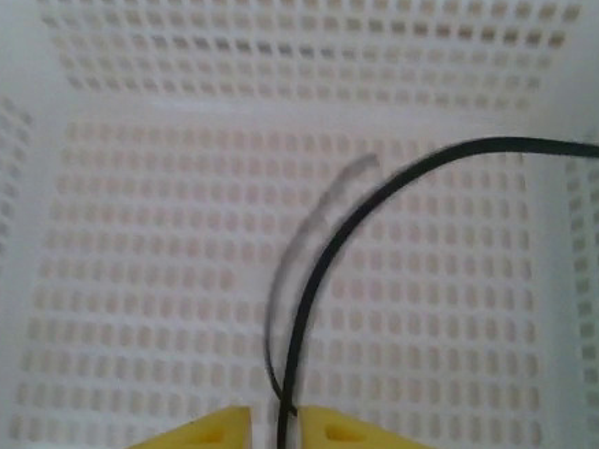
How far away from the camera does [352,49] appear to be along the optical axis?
0.885 feet

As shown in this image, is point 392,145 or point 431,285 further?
point 392,145

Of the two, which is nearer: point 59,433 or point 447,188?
point 59,433

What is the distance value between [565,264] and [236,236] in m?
0.16

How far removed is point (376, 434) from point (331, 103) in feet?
0.77

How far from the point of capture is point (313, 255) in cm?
27.4

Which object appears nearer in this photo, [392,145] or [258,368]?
[258,368]

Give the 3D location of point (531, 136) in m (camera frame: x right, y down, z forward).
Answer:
(0.122, -0.046, 0.292)

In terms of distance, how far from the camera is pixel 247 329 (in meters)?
0.26

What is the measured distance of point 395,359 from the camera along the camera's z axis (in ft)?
0.85

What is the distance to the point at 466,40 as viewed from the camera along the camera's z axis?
261 millimetres

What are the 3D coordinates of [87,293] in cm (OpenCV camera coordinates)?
(-10.7, 3.5, 26.6)

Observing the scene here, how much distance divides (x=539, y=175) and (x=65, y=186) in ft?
0.82

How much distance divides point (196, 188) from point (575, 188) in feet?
0.62

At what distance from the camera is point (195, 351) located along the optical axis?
0.848 ft

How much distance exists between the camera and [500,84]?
11.06 inches

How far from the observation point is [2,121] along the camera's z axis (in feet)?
0.84

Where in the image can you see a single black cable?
(383, 193)
